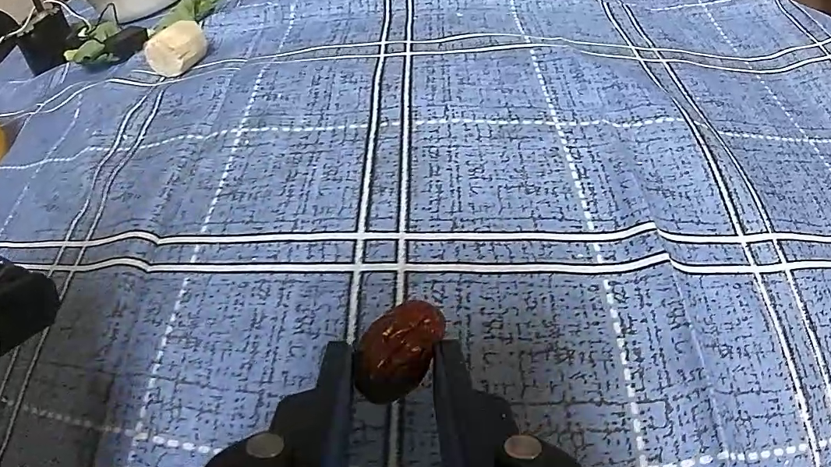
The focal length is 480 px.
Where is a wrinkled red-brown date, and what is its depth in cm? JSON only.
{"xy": [399, 350], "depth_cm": 10.6}
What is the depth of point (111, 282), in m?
0.17
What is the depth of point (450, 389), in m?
0.09
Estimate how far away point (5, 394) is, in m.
0.14
